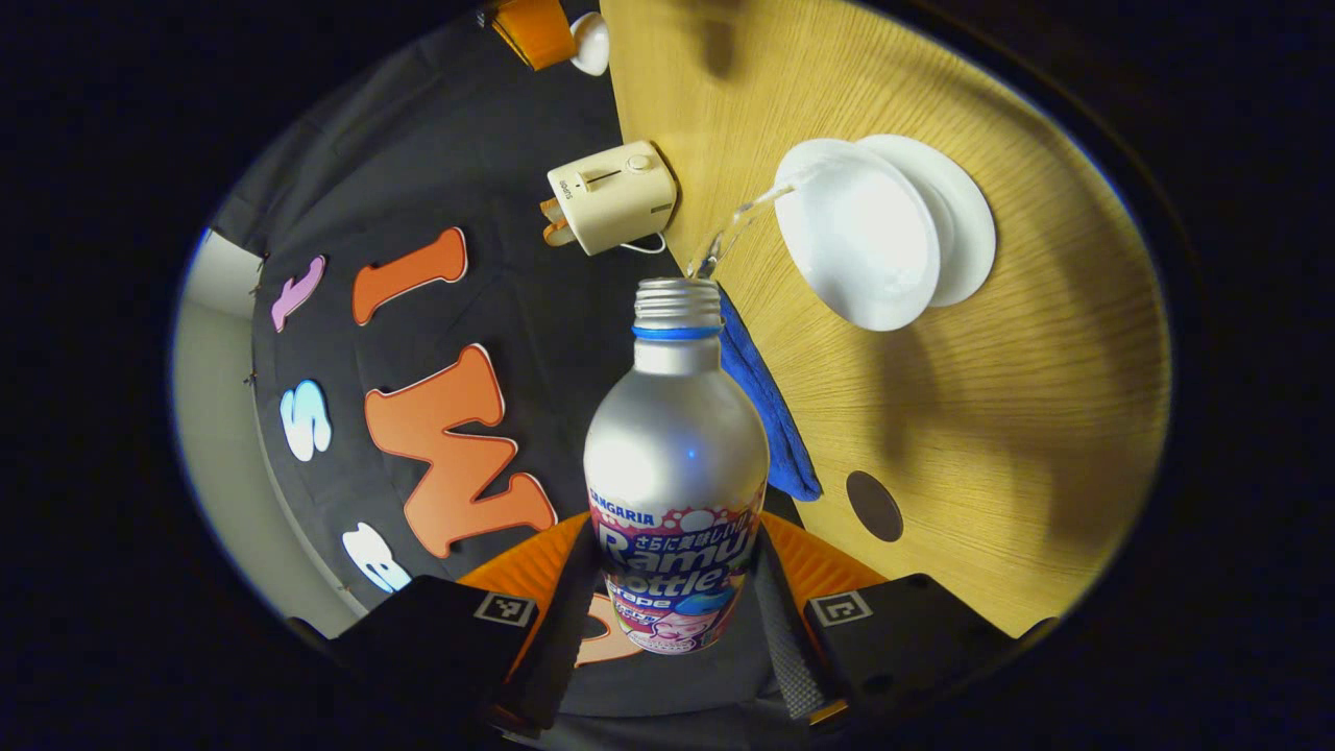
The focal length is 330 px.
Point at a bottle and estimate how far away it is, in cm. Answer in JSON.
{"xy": [674, 446], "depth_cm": 8.5}
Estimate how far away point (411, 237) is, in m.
0.425
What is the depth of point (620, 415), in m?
0.093
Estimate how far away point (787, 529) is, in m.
0.114
